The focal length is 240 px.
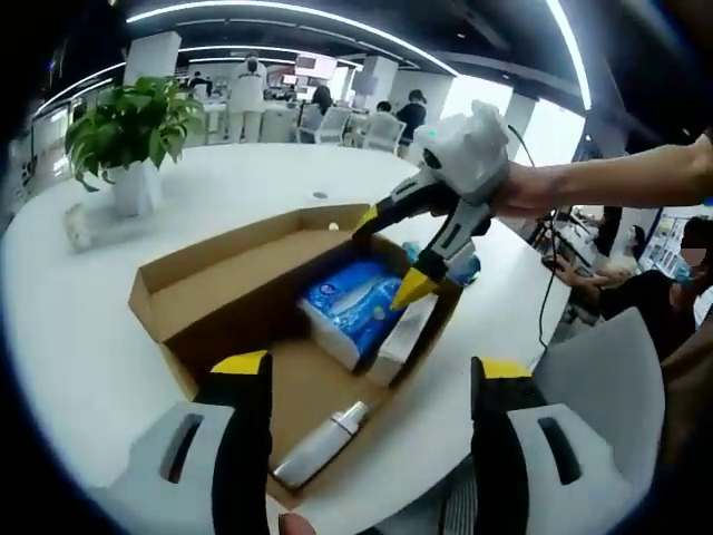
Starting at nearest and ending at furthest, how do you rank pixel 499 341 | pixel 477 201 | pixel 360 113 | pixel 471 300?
pixel 477 201 → pixel 499 341 → pixel 471 300 → pixel 360 113

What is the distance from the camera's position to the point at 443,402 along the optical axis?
9.43 inches

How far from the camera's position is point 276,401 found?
0.640ft

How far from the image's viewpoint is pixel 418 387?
0.252 m

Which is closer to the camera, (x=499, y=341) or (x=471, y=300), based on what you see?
(x=499, y=341)

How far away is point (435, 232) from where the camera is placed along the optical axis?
23.20 inches

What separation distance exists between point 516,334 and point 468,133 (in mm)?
376

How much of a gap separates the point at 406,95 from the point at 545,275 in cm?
679.2

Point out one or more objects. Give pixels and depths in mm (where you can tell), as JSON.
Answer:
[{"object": "potted plant", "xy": [132, 139]}, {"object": "small white carton", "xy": [403, 334], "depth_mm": 233}, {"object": "slim white bottle", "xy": [323, 444], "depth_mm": 155}, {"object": "white table", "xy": [89, 357]}]

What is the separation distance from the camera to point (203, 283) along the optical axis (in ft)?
0.745

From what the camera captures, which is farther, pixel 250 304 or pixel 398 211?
pixel 398 211

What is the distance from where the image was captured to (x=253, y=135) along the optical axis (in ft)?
7.468

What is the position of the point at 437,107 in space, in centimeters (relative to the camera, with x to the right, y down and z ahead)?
(182.1, -391.0, 500.0)

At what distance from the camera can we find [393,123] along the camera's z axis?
2861 mm

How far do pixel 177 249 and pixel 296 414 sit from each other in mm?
328

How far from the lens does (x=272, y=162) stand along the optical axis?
71.3 cm

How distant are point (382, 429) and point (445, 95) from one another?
6.570 metres

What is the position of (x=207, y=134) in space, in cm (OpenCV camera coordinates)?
(-210.3, -165.4, 228.0)
